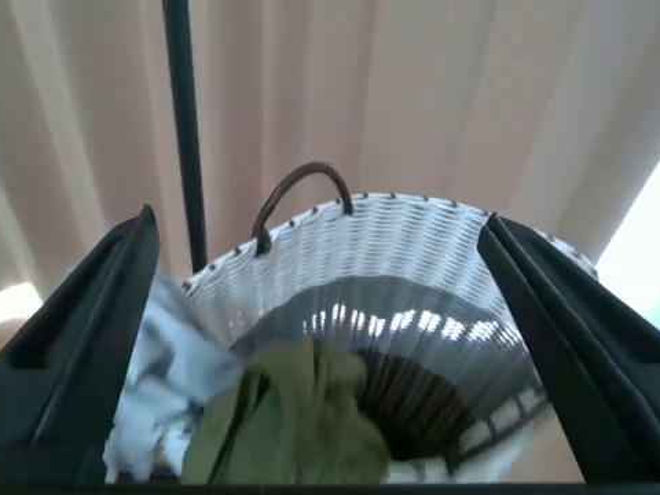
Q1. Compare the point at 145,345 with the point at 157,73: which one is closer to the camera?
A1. the point at 145,345

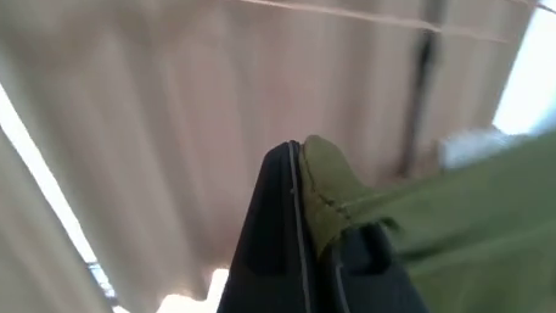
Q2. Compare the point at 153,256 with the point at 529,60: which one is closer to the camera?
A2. the point at 153,256

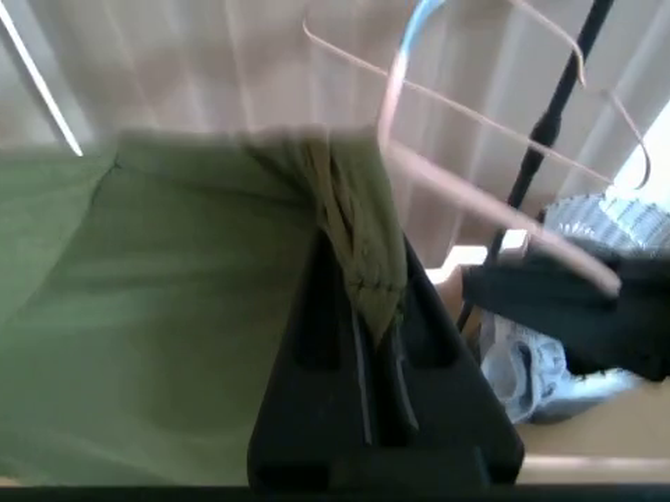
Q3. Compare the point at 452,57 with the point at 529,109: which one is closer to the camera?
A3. the point at 452,57

